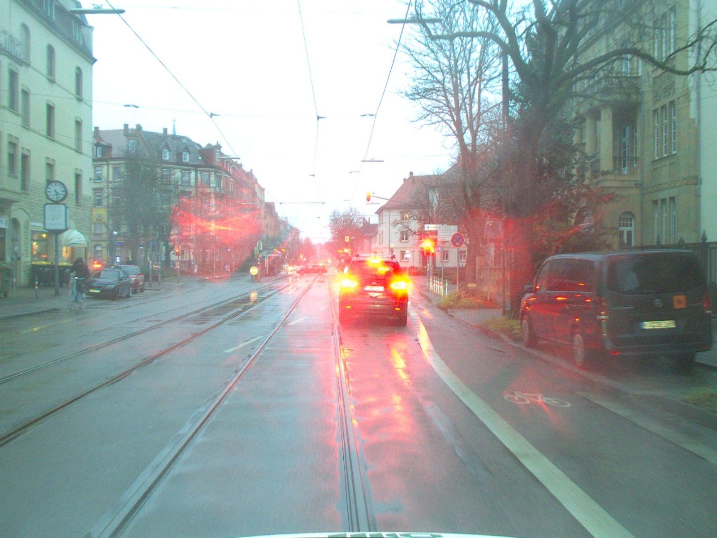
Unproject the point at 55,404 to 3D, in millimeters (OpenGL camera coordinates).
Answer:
(-3338, -1420, -7925)

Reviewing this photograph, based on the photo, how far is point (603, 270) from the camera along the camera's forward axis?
11.3 metres

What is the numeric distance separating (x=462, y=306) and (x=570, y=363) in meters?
14.9

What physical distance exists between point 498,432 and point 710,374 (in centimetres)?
562

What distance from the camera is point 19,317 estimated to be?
74.3 ft

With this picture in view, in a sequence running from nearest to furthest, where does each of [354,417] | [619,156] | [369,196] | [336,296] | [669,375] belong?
[354,417]
[669,375]
[336,296]
[619,156]
[369,196]

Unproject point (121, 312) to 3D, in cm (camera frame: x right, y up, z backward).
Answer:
(-797, -139, -2424)

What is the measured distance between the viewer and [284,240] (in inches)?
2403

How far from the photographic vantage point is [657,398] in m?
9.07

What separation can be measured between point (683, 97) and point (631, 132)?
18.4 ft

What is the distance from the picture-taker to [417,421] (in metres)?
7.24

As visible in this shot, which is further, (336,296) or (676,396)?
(336,296)

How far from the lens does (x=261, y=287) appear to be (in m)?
60.8

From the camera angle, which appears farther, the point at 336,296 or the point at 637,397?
the point at 336,296

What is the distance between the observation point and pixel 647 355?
1120cm

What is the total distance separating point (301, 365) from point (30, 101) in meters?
36.1

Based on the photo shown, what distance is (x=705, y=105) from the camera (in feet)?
99.9

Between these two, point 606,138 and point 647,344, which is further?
point 606,138

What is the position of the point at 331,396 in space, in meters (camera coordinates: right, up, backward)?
(-0.32, -1.45, -8.64)

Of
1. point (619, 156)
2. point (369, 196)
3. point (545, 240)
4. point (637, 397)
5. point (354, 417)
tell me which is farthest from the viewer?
point (369, 196)

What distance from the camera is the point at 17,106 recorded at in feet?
120

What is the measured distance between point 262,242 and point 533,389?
2377 inches

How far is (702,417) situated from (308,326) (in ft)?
37.5
